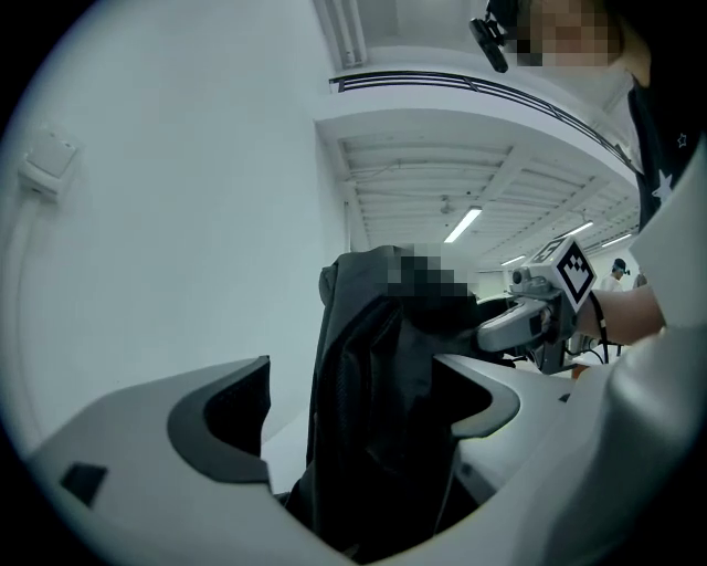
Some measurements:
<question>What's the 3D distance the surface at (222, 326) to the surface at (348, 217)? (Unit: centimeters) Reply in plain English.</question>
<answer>Approximately 207.2 centimeters.</answer>
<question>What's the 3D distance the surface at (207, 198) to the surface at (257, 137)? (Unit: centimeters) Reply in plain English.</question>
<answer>Approximately 35.3 centimeters.</answer>
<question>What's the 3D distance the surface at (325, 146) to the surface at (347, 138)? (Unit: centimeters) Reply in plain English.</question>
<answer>Approximately 35.5 centimeters.</answer>
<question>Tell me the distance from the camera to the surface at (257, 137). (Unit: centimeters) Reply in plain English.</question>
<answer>Estimated at 44.4 centimeters.</answer>
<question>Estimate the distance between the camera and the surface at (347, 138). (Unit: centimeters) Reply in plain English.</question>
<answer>The surface at (347, 138) sits about 136.9 centimeters away.</answer>
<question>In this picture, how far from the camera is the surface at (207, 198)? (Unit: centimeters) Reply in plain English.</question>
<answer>The surface at (207, 198) sits about 30.3 centimeters away.</answer>
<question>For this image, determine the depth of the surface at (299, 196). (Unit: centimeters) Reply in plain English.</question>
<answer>The camera is 81.0 centimeters from the surface at (299, 196).</answer>
